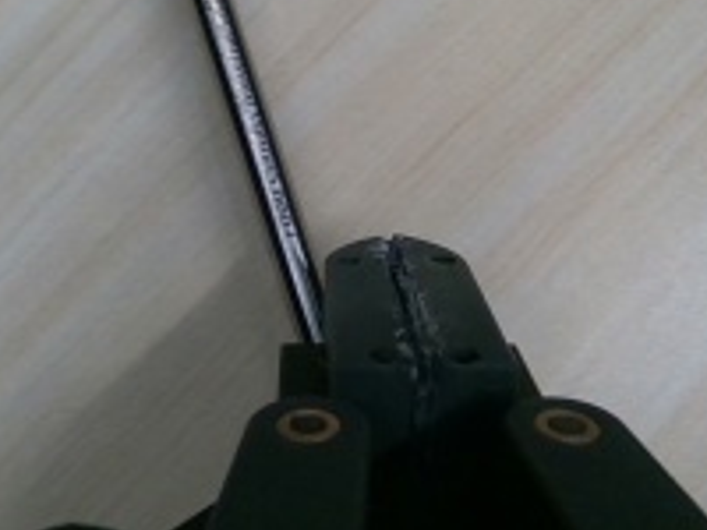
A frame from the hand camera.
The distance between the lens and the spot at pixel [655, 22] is 0.14 meters.
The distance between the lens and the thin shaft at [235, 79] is 0.13 meters.
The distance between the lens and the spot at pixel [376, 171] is 0.13 meters.
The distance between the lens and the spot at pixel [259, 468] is 0.07 meters.
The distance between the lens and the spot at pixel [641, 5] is 0.14 meters.
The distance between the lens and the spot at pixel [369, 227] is 0.13 meters.
